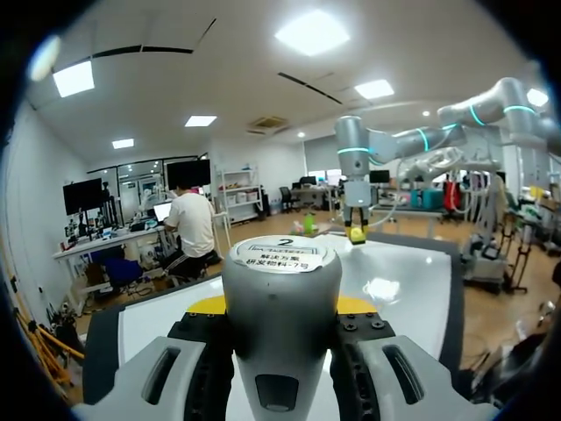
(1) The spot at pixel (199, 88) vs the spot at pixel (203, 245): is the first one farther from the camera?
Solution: Yes
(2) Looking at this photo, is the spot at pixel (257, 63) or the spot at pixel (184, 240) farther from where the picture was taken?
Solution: It would be the spot at pixel (257, 63).
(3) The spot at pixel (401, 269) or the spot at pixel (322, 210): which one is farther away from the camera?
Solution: Probably the spot at pixel (322, 210).
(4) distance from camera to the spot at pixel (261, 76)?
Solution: It's 2.1 m away.
